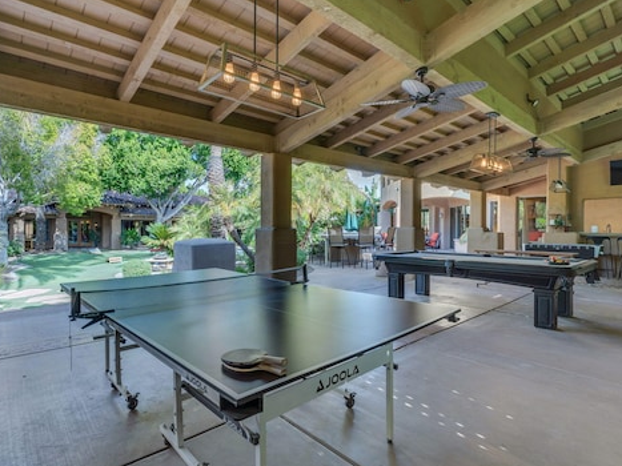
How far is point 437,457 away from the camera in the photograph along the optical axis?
235cm

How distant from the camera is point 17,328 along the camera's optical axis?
4684 mm

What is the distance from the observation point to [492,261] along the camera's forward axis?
5.44 m

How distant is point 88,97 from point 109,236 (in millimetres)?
15283

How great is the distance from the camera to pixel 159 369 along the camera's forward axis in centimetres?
349

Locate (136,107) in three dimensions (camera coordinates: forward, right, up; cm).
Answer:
(445, -221, 159)

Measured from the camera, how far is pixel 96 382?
3.19m

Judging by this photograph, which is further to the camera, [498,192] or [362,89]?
[498,192]

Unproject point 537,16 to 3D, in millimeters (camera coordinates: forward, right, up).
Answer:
(5192, 3095, 2986)

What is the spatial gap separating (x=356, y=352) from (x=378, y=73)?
13.2 ft

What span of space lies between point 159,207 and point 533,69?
14.3 meters

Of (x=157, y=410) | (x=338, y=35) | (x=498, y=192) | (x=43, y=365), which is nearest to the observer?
(x=157, y=410)

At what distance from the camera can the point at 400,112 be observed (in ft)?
15.8

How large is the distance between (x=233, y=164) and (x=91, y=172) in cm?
522

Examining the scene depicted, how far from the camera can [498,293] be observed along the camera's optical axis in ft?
24.9

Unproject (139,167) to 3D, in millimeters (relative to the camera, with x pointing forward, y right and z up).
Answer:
(14482, -7060, 2703)

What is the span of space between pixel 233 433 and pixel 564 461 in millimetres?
2090

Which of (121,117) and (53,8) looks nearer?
(53,8)

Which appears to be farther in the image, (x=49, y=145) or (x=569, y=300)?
(x=49, y=145)

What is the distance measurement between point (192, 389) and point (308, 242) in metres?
9.64

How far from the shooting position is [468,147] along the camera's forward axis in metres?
8.92

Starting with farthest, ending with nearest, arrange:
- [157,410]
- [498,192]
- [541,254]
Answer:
[498,192] > [541,254] > [157,410]

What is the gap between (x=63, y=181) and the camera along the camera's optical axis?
9707 mm
